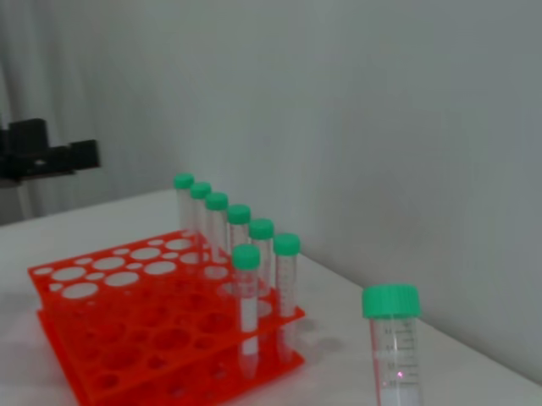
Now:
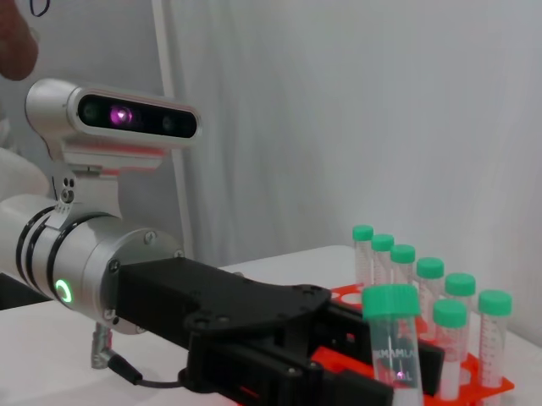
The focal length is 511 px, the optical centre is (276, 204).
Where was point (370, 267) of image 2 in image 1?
[191, 214]
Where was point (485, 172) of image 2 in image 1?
[298, 121]
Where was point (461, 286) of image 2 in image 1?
[260, 231]
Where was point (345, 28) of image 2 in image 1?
out of view
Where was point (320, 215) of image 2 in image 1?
[156, 159]
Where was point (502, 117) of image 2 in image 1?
[311, 70]
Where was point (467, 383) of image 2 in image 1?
[266, 315]
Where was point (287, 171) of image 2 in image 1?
[121, 113]
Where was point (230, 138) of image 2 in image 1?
[58, 74]
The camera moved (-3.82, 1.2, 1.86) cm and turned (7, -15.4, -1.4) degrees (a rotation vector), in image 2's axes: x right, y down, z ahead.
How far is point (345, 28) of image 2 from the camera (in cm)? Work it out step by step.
Same point in image 1: out of view, so can't triangulate
Estimated depth: about 73.1 cm
